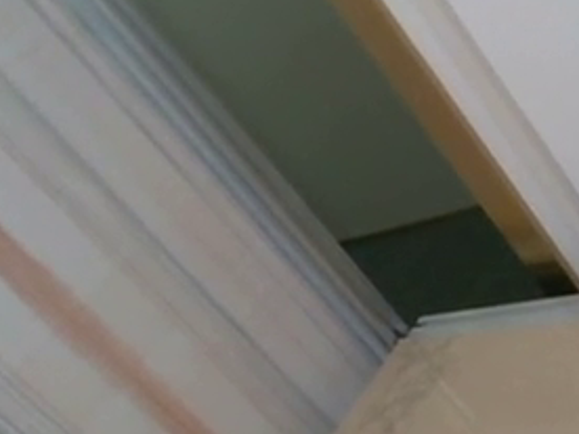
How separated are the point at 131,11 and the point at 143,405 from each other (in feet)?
1.319

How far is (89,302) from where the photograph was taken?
849 mm

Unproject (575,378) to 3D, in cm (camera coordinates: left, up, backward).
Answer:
(-24.0, -13.5, -66.1)

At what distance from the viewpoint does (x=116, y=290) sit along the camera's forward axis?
864mm

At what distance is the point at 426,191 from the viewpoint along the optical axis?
3341 mm

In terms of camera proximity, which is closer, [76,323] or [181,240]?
[76,323]

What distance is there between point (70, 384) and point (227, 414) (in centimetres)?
16.8

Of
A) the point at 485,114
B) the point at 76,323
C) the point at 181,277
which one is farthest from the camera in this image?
the point at 181,277

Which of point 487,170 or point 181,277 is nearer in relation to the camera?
point 487,170

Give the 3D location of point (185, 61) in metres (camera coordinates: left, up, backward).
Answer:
(0.106, 0.162, -0.914)

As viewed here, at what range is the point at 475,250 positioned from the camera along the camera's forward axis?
3076mm

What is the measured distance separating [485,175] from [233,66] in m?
2.706

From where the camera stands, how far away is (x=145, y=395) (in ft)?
2.812

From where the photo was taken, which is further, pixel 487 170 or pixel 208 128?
pixel 208 128

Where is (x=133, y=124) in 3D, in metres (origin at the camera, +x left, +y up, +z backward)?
(0.159, 0.094, -0.906)

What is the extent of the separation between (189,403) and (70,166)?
26.8 centimetres

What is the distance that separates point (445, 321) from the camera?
90.7 cm

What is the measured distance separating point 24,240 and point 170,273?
0.483 ft

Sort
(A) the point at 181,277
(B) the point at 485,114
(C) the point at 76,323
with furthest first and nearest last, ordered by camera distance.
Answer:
(A) the point at 181,277 > (C) the point at 76,323 > (B) the point at 485,114

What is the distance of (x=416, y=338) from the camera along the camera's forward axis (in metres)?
0.920

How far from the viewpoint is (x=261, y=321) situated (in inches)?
36.93

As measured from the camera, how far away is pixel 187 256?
910 mm

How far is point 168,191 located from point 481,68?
35.8 centimetres
